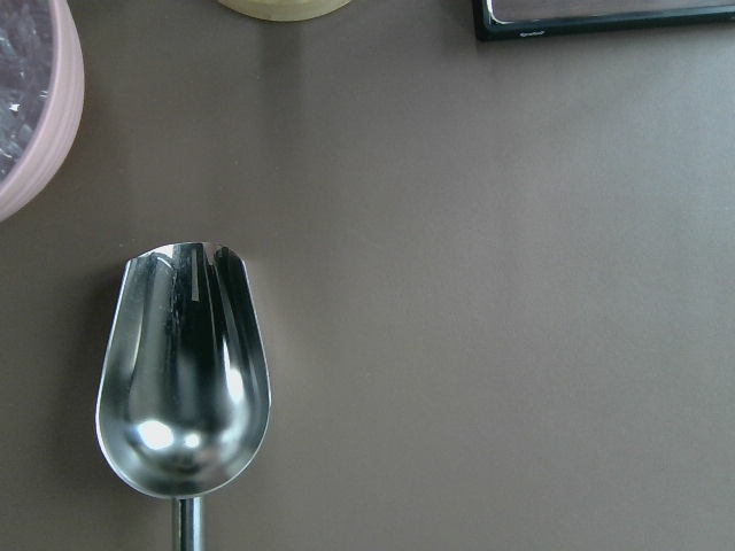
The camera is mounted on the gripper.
sensor-to-spot at x=83, y=517 distance:
33.6 cm
the spot at x=61, y=132 to the spot at x=643, y=420 straight line:
39.2 cm
the spot at x=61, y=132 depth value:
26.5 cm
3D distance between the spot at x=447, y=457 and the spot at x=83, y=517:
23.6 cm
depth at the spot at x=652, y=96:
35.6 cm
